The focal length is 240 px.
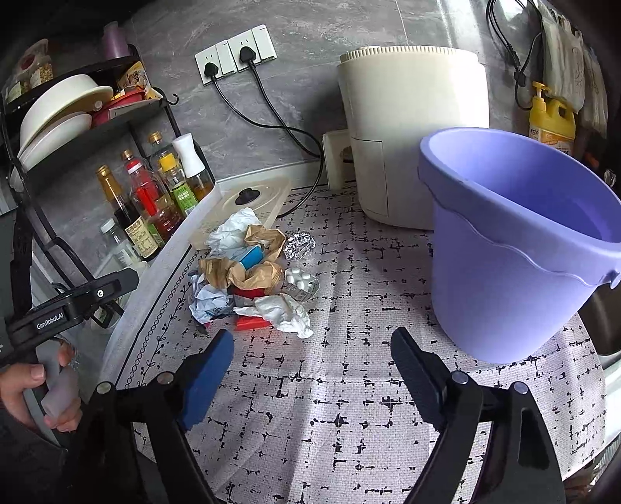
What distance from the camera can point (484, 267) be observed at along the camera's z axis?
0.108m

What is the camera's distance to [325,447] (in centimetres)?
15.7

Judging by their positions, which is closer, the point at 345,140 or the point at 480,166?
the point at 480,166

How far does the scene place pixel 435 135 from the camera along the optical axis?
0.154 meters

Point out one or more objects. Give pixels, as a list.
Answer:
- purple bucket (516, 248)

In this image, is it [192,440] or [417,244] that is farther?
[417,244]

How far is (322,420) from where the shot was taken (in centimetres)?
17.7

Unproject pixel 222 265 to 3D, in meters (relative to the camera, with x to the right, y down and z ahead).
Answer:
(-0.099, 0.000, 0.253)

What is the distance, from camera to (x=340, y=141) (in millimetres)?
353

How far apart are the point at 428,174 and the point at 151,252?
0.551m

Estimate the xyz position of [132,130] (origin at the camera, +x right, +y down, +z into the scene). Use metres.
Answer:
(-0.493, -0.377, 0.440)

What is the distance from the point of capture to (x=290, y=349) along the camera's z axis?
238 millimetres

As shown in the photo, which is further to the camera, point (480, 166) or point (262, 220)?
point (262, 220)

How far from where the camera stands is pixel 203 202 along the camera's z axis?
0.509m

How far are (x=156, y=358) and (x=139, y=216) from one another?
32.9cm

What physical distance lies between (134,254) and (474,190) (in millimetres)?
610

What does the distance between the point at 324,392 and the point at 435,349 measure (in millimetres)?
114

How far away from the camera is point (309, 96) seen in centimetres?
39.4
